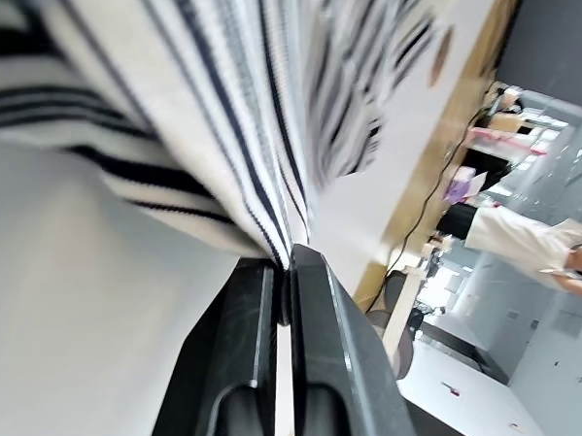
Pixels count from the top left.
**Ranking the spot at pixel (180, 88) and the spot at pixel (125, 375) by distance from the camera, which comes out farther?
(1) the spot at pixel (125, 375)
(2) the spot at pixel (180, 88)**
(1) the spot at pixel (125, 375)

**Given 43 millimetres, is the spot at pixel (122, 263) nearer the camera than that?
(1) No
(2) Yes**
(1) No

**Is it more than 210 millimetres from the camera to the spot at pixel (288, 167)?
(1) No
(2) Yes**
(1) No

